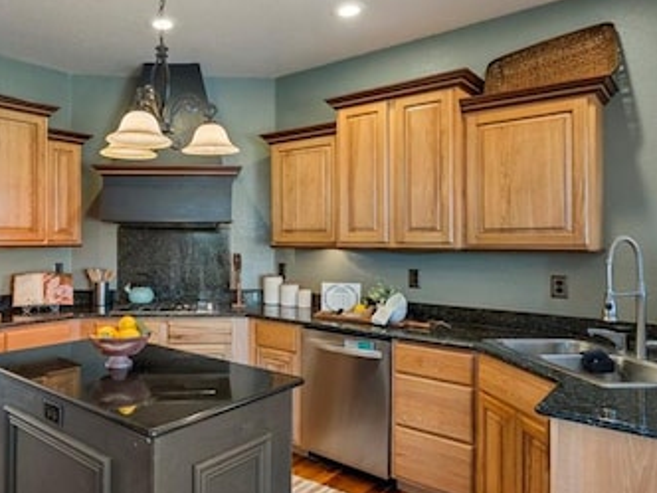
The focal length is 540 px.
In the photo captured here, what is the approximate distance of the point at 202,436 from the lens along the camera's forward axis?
1.63 meters

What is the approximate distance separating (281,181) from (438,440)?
81.5 inches

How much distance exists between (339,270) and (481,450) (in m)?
1.70

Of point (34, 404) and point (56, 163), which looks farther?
point (56, 163)

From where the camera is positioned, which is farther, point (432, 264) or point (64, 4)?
point (432, 264)

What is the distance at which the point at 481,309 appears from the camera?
3.62 meters

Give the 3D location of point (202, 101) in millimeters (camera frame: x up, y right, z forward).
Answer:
(1156, -1020, 4182)

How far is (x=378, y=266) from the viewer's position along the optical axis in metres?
4.05

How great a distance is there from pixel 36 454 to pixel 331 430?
1.97m

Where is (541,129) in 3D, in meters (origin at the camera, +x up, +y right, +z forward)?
(0.62, 1.08, 3.09)

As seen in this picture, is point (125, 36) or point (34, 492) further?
point (125, 36)

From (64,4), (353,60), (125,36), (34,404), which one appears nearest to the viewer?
(34,404)

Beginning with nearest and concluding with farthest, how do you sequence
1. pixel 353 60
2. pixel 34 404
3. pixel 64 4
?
pixel 34 404, pixel 64 4, pixel 353 60

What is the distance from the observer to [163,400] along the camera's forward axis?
1.69 meters

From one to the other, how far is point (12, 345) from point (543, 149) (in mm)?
3326

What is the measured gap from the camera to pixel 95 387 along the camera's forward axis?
5.88 ft

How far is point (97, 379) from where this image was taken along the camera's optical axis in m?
1.89

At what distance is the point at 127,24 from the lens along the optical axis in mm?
3240

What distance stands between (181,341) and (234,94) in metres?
2.13

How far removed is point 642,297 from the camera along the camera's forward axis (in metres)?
2.55

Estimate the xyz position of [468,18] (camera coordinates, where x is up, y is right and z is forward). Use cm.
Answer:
(142, 83, 355)

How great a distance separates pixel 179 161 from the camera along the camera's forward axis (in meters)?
4.28

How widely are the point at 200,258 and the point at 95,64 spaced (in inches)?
69.1
